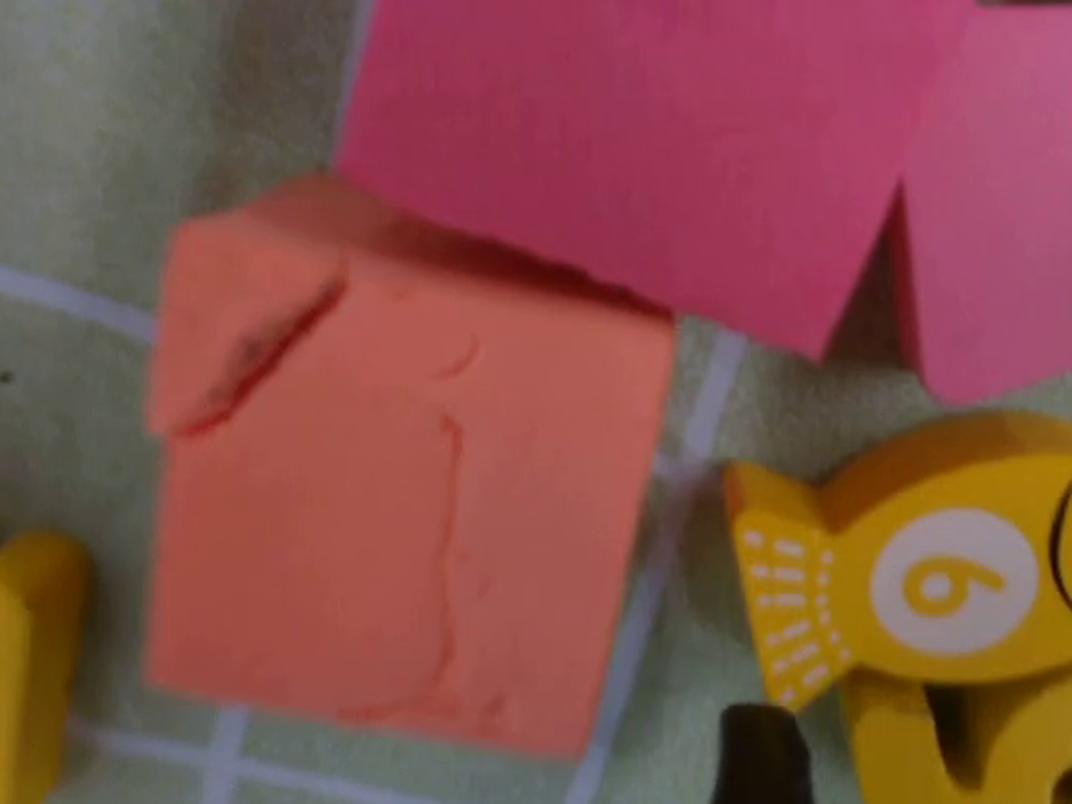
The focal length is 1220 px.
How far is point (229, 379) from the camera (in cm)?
7.9
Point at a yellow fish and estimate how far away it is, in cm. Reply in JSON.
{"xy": [960, 582], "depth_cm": 10.9}
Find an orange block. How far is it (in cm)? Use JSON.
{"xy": [397, 522], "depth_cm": 8.3}
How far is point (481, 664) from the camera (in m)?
0.086
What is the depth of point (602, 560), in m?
0.083
